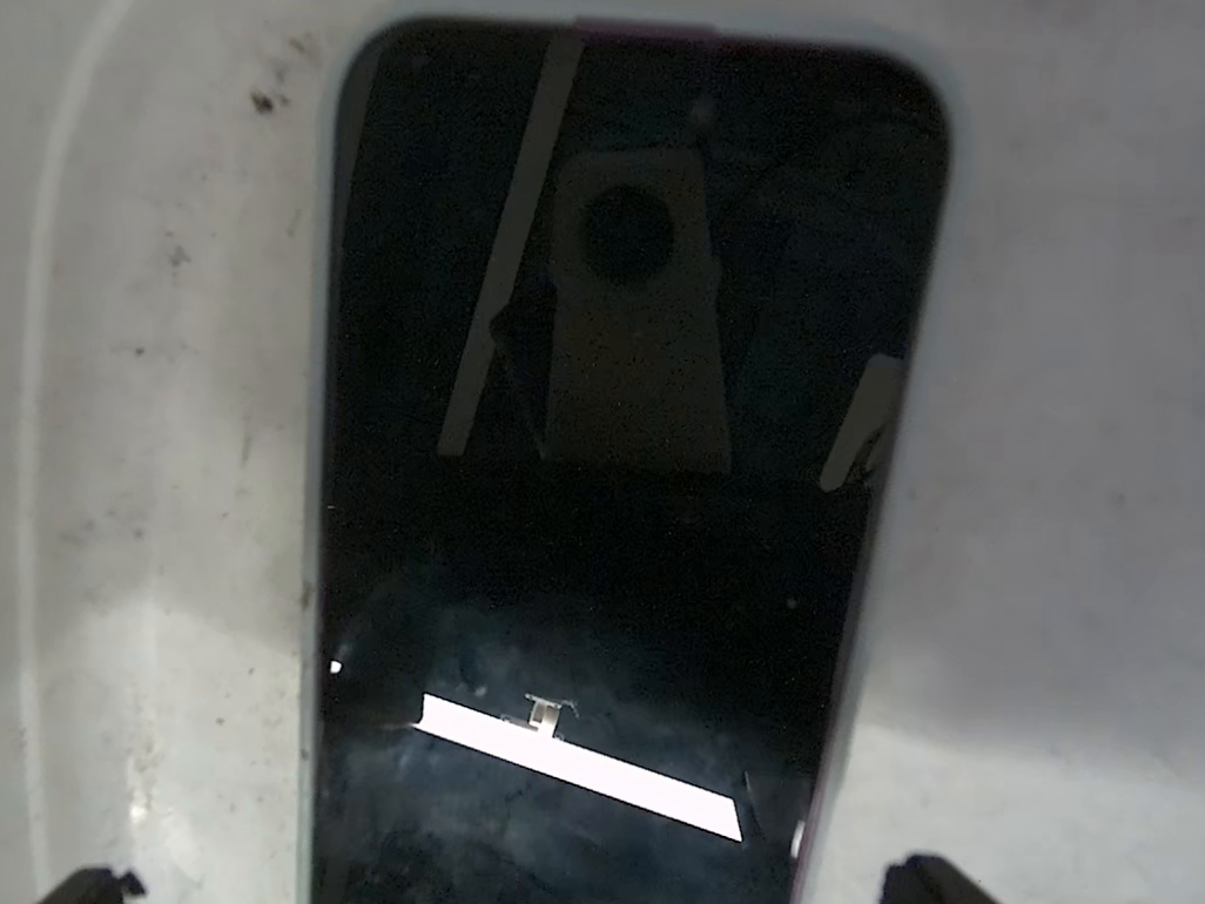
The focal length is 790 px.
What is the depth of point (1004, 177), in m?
0.095
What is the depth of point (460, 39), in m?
0.098
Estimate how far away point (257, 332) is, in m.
0.113
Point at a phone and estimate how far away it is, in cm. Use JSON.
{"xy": [605, 580], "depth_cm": 11.0}
